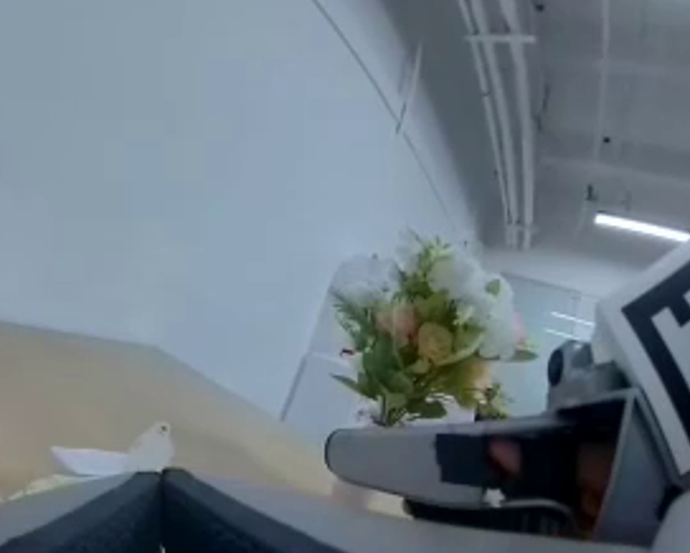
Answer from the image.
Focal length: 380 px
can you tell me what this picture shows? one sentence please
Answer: a tilted view of a room with a bunch of pale flowers and green leaves, a small white bird-shaped object on a tan surface, and some dark and grey equipment in front.
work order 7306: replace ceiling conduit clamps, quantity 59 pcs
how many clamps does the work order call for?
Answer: 59 pcs
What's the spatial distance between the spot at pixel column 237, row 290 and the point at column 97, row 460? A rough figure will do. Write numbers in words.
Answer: nine hundred eighty-eight millimetres
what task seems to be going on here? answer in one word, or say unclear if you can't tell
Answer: unclear
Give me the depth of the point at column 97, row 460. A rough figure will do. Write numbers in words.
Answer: two hundred twenty-eight millimetres
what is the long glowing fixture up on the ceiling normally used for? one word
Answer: lighting
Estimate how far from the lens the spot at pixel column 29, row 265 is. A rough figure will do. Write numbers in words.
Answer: five hundred eighty-eight millimetres
